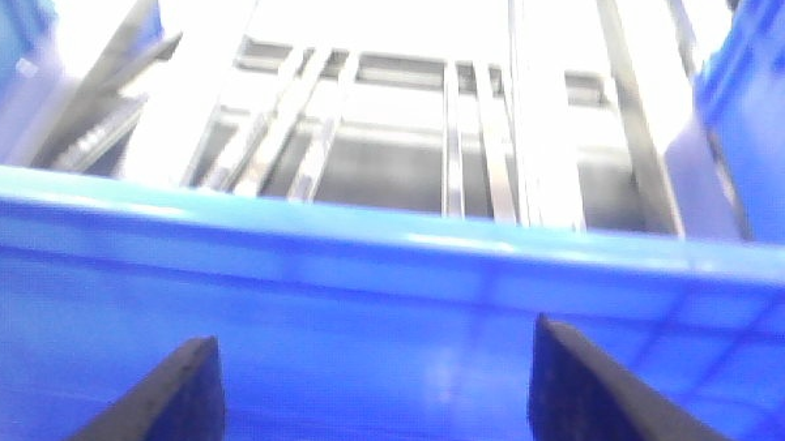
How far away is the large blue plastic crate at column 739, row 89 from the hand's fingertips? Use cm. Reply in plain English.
Distance from the fingertips to the large blue plastic crate at column 739, row 89: 43.3 centimeters.
